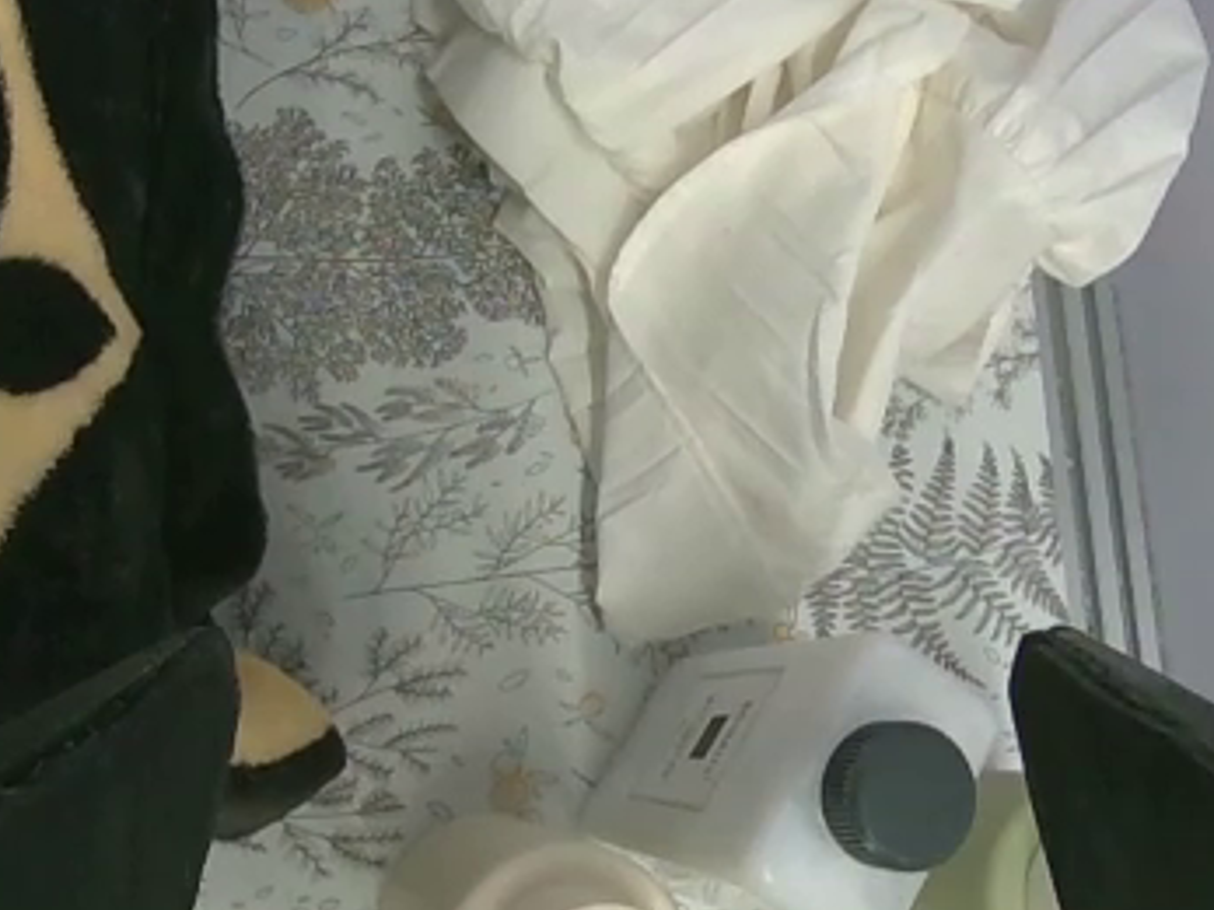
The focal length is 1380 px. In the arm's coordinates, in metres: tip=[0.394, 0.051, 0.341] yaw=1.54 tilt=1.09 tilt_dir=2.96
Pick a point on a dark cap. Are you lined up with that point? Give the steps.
Dark cap: pixel (893, 782)
Where the gripper would land, going straight down: (362, 709)
Gap right in the image ~ 0.110 m
Gap up in the image ~ -0.020 m
Image right, in the arm's axes = (cos(yaw), sin(yaw)) = (cos(1.54), sin(1.54)) = (0.031, 1.000)
Image up, in the arm's axes = (-sin(yaw), cos(yaw)) = (-1.000, 0.031)
Move = gap right * image right + gap up * image up = 0.110 * (0.031, 1.000) + (-0.020) * (-1.000, 0.031) = (0.023, 0.109) m
Target = tip + move = (0.394, 0.051) + (0.023, 0.109) = (0.417, 0.160) m
Length of the move = sqrt(0.023**2 + 0.109**2) = 0.111 m
Lined up (within 0.02 m)? 0.111 >= 0.02, so no
